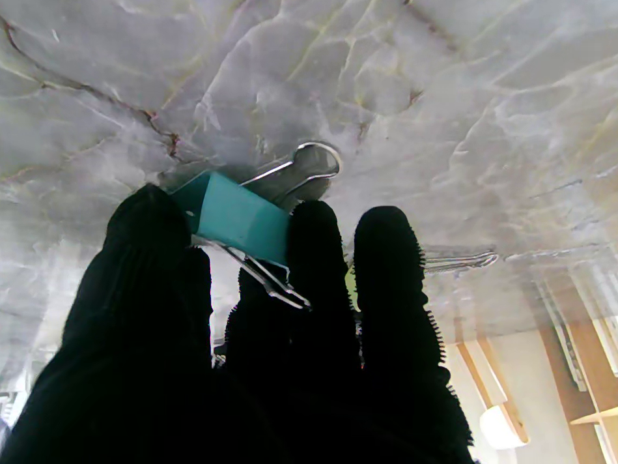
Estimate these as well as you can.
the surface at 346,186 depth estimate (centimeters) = 13.3
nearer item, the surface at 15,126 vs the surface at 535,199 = surface at 15,126
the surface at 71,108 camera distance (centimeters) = 8.3
